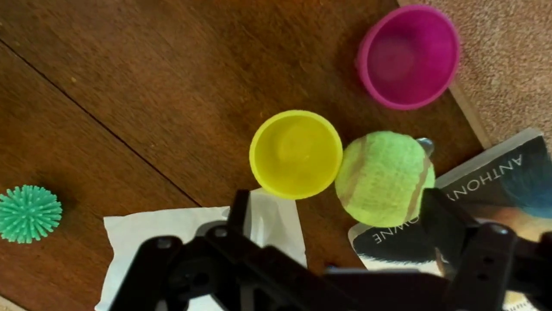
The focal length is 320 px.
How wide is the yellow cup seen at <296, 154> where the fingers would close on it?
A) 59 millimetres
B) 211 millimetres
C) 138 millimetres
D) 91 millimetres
A
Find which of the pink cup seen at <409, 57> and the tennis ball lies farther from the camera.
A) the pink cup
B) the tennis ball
A
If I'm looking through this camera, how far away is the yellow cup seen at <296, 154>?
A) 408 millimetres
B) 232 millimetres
B
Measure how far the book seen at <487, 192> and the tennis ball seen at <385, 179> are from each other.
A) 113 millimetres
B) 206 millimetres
A
